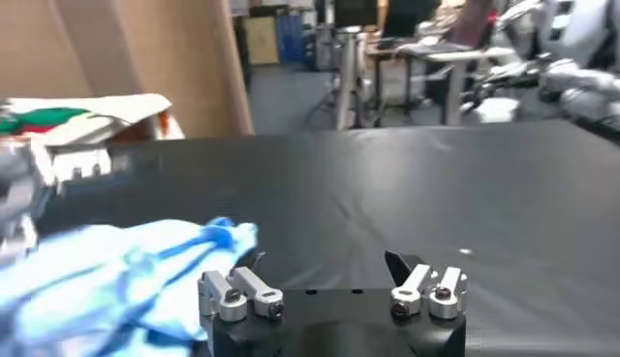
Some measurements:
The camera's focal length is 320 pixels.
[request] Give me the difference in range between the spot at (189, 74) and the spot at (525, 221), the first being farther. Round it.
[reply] Around 160 cm.
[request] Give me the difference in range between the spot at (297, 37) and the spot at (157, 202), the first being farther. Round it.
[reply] Around 537 cm.
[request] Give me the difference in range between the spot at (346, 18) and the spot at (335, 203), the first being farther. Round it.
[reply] Around 174 cm.
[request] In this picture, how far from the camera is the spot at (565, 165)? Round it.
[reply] Around 45 cm.
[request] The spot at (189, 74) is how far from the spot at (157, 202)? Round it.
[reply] Around 172 cm.
